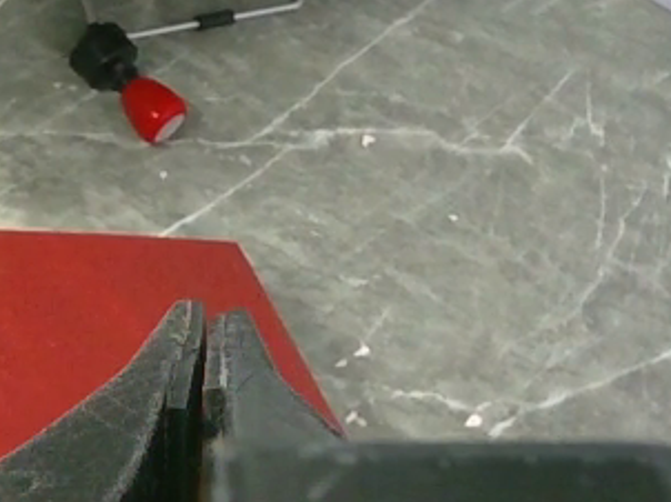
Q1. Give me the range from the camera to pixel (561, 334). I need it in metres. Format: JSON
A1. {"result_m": 0.573}

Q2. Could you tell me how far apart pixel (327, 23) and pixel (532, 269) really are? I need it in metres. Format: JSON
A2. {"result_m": 0.223}

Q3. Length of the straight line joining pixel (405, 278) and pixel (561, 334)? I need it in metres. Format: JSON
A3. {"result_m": 0.105}

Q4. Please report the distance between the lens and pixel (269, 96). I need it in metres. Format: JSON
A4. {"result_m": 0.587}

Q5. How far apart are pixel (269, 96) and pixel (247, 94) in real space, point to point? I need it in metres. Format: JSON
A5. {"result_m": 0.015}

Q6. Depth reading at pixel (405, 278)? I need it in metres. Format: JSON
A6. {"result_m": 0.560}

